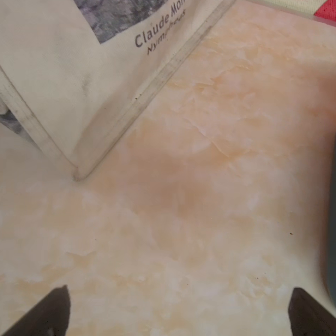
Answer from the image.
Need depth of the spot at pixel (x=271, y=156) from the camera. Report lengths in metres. 0.27
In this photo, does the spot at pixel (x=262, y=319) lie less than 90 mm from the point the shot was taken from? no
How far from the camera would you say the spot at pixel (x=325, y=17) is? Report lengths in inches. 15
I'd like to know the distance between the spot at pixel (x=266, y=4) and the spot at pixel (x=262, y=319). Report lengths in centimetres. 42
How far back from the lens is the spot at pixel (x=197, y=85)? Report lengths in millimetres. 300
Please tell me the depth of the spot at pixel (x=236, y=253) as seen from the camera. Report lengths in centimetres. 23
